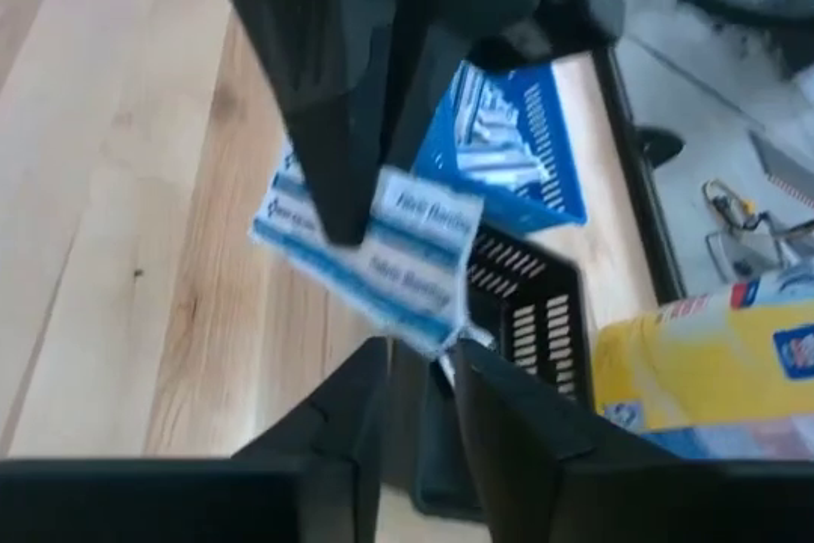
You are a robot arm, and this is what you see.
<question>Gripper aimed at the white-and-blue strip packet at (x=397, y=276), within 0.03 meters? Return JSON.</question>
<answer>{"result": true}</answer>
